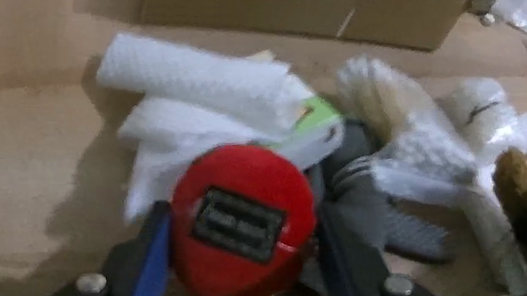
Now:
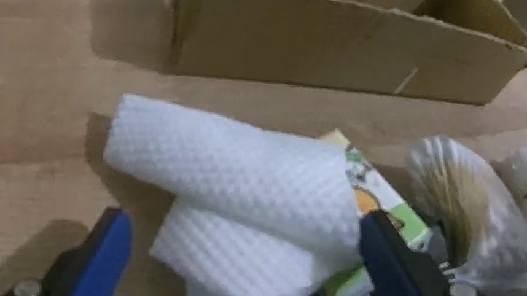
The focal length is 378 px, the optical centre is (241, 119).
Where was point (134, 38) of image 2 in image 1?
[110, 1]
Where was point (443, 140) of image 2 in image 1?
[368, 59]
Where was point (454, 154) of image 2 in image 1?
[377, 70]
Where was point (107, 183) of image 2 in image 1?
[80, 99]
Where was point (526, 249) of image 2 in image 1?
[457, 154]
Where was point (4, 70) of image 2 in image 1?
[3, 28]
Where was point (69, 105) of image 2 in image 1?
[54, 48]
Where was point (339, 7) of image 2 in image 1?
out of view
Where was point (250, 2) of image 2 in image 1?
out of view
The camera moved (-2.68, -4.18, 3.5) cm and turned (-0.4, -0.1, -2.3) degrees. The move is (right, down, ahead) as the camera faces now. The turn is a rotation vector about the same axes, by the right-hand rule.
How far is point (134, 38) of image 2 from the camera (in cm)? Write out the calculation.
Same point in image 1: (110, 1)
Lens distortion: too large to triangulate
Depth ≈ 21.6 cm
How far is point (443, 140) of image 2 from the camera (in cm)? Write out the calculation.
Same point in image 1: (368, 59)
Lens distortion: too large to triangulate
Depth ≈ 16.6 cm
